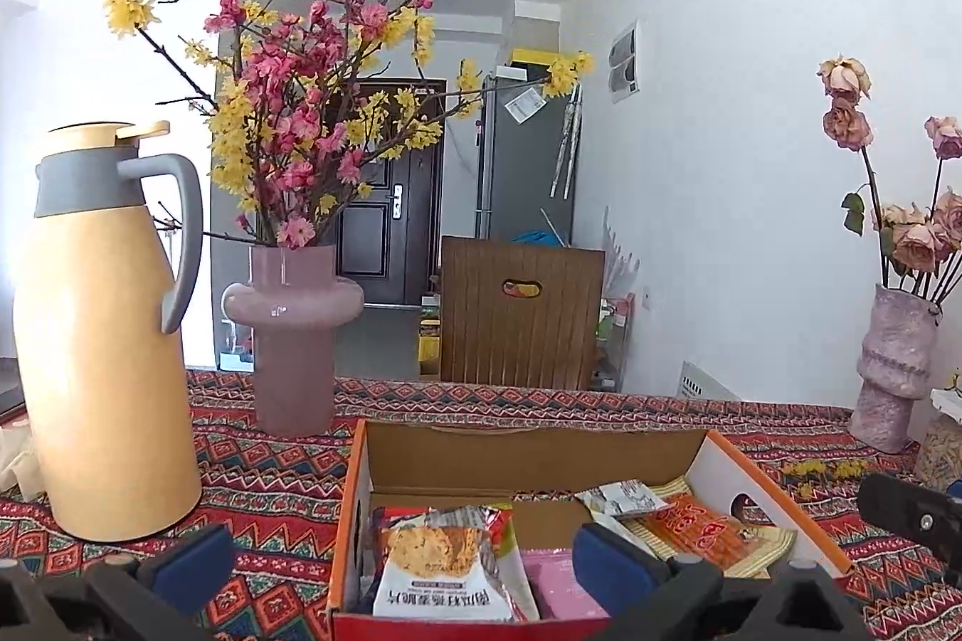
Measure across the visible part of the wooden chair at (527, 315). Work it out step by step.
Physical span ≈ 38.0 cm
Endpoints: (440, 309), (597, 320)
Span in pixels = √((597 - 440)² + (320 - 309)²) = 157 px
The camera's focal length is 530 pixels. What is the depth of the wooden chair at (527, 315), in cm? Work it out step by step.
Distance from the camera = focal length × physical span / span in pixels = 530 × 38.0 / 157 = 128.3 cm
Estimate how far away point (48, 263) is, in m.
0.29
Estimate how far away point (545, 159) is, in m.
2.82
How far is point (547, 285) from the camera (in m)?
1.22
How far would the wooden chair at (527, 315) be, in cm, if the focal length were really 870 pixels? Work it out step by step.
Distance from the camera = focal length × physical span / span in pixels = 870 × 38.0 / 157 = 210.6 cm
